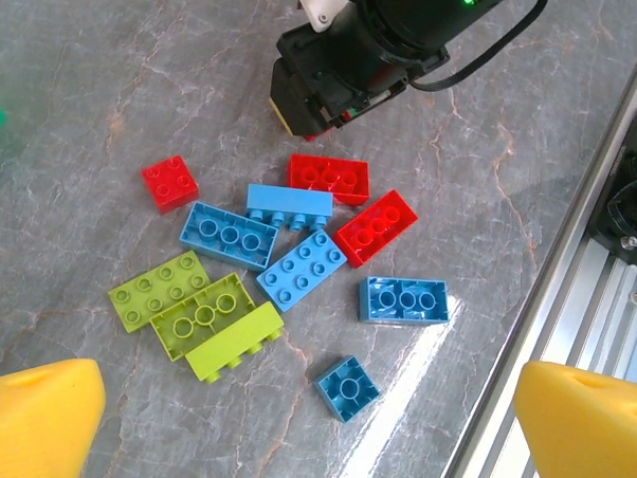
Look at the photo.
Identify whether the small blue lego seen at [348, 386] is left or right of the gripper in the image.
Right.
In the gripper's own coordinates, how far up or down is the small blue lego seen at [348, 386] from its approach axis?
Down by 0.152 m.
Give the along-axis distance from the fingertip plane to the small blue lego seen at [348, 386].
0.140 m.
